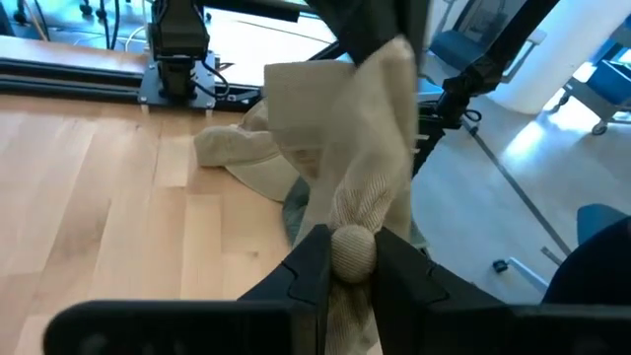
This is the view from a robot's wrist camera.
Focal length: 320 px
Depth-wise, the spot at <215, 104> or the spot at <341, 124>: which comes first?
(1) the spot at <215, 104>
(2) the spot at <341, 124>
(2)

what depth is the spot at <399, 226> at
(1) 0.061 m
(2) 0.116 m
(2)

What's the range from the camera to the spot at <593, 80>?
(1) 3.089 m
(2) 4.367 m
(1)

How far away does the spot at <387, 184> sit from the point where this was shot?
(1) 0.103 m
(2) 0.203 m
(1)

